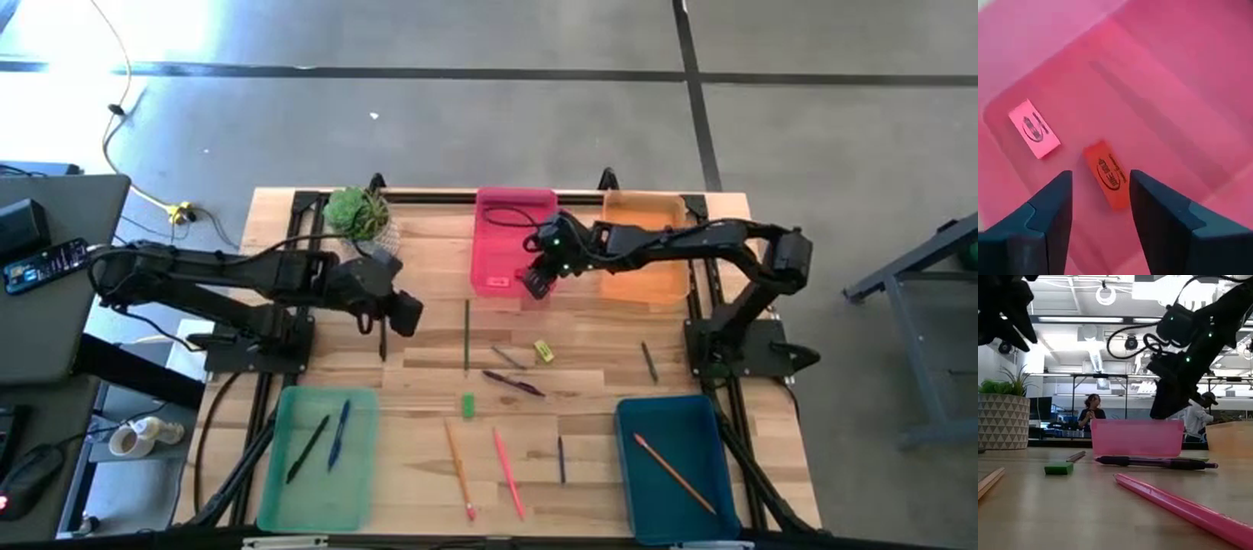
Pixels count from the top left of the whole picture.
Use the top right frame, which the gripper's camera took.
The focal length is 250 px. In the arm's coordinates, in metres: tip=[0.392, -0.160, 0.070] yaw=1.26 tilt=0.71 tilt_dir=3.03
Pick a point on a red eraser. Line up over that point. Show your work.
Red eraser: at (1107, 175)
Spot straight below the gripper: (1112, 197)
Error right in the picture: about -0.003 m
Error up in the picture: about 0.016 m
Picture right, in the arm's axes = (cos(yaw), sin(yaw)) = (cos(1.26), sin(1.26)) = (0.306, 0.952)
Picture up, in the arm's axes = (-sin(yaw), cos(yaw)) = (-0.952, 0.306)
Move = error right * picture right + error up * picture up = -0.003 * (0.306, 0.952) + 0.016 * (-0.952, 0.306) = (-0.016, 0.002) m
New position = tip + move = (0.392, -0.160) + (-0.016, 0.002) = (0.376, -0.158) m
Length of the move = sqrt((-0.016)^2 + 0.002^2) = 0.016 m
Lined up to begin with (within 0.02 m)? 0.016 < 0.02, so yes
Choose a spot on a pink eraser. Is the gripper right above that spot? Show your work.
Pink eraser: at (1035, 129)
Spot straight below the gripper: (1112, 197)
Error right in the picture: about -0.058 m
Error up in the picture: about 0.053 m
Picture right, in the arm's axes = (cos(yaw), sin(yaw)) = (cos(1.26), sin(1.26)) = (0.306, 0.952)
Picture up, in the arm's axes = (-sin(yaw), cos(yaw)) = (-0.952, 0.306)
Move = error right * picture right + error up * picture up = -0.058 * (0.306, 0.952) + 0.053 * (-0.952, 0.306) = (-0.068, -0.039) m
New position = tip + move = (0.392, -0.160) + (-0.068, -0.039) = (0.324, -0.199) m
Length of the move = sqrt((-0.068)^2 + (-0.039)^2) = 0.078 m
Lined up (within 0.02 m)? 0.078 >= 0.02, so no
